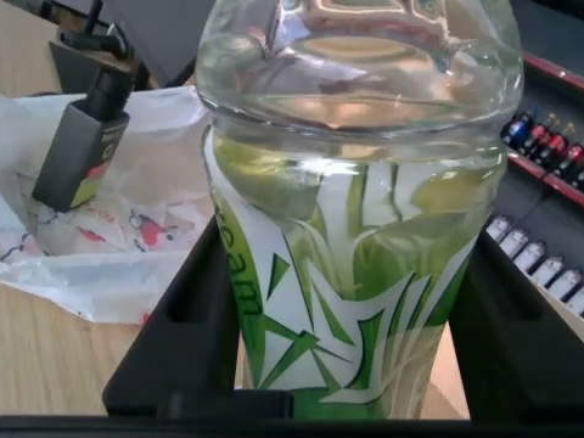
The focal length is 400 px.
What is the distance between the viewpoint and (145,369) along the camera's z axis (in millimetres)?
69

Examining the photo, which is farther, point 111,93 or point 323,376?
point 111,93

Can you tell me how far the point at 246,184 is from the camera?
0.247 feet

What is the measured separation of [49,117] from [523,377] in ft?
1.467

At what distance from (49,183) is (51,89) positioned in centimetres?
33.0

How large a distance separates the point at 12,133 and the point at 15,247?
138mm

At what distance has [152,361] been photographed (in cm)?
7.1

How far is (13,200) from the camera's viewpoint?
13.80 inches

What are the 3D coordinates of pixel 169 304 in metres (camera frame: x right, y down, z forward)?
(-0.025, 0.018, 0.083)

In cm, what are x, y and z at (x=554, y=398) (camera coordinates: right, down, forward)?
(4.3, 2.9, 6.2)

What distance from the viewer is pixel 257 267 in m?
0.081

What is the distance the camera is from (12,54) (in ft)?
2.139

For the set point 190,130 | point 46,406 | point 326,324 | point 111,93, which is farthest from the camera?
point 190,130

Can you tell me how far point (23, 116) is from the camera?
0.379 metres

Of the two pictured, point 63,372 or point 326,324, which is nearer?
point 326,324

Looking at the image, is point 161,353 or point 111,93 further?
point 111,93

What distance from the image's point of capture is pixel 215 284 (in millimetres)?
89

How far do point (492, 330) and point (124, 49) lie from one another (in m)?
0.955

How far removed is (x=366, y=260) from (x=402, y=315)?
1.7cm

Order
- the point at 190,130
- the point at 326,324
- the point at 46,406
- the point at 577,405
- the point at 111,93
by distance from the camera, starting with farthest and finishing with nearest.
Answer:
the point at 190,130 → the point at 111,93 → the point at 46,406 → the point at 326,324 → the point at 577,405

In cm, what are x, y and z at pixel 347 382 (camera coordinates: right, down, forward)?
(1.3, 3.7, 9.0)

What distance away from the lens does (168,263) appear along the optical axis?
32.8 centimetres

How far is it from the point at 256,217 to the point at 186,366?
29mm
